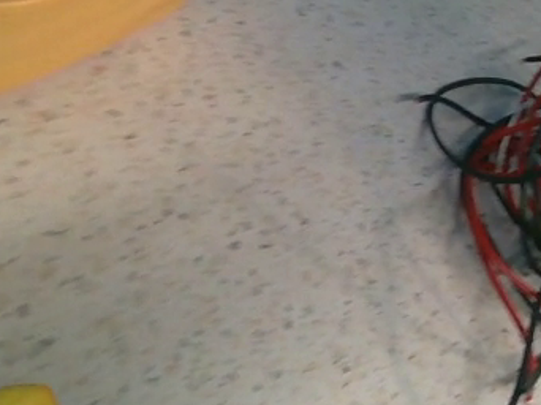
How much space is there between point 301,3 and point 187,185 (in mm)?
120

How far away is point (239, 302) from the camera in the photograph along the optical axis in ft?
0.722

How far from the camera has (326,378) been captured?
220 mm

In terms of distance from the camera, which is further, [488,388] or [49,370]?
[488,388]

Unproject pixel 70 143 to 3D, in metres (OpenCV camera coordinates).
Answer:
(-0.068, -0.020, 0.222)

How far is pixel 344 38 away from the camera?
30.0 centimetres

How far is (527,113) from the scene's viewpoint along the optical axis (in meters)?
0.286

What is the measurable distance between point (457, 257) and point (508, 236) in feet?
0.124

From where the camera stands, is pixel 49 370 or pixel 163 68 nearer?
pixel 49 370

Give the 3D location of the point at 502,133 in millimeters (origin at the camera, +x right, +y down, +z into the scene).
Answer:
(112, -33, 285)

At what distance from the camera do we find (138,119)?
236mm

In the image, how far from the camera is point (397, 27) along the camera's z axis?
0.321 metres

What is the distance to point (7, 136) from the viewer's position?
0.214 m

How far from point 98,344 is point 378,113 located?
162 mm

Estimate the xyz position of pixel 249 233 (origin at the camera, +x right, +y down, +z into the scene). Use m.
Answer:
(-0.007, 0.011, 0.233)

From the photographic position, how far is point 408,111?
297 mm

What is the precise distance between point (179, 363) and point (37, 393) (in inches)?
4.42

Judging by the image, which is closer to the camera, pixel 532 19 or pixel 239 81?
pixel 239 81

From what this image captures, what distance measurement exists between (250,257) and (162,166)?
4.6 cm

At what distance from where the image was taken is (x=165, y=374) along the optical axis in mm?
201

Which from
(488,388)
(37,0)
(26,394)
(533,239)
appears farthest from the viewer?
(533,239)

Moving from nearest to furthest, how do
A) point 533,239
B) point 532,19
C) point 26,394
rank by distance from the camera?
point 26,394
point 533,239
point 532,19

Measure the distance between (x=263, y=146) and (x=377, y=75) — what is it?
0.267 feet
